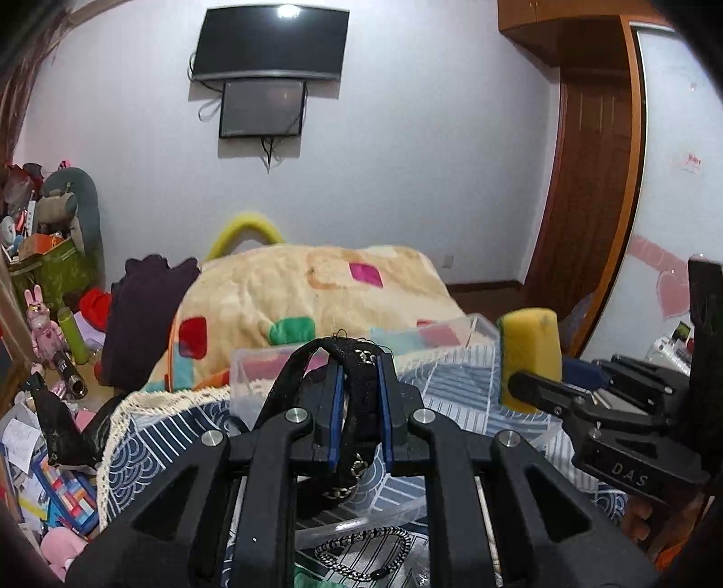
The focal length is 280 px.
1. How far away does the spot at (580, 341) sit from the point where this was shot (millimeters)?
Approximately 1080 mm.
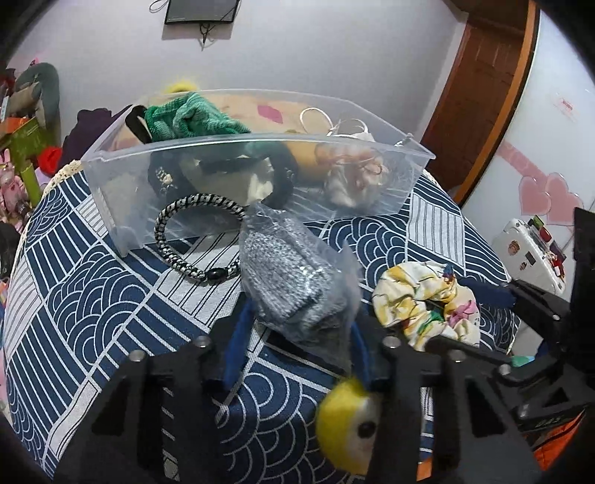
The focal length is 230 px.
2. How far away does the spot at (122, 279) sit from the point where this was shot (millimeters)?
Approximately 116 mm.
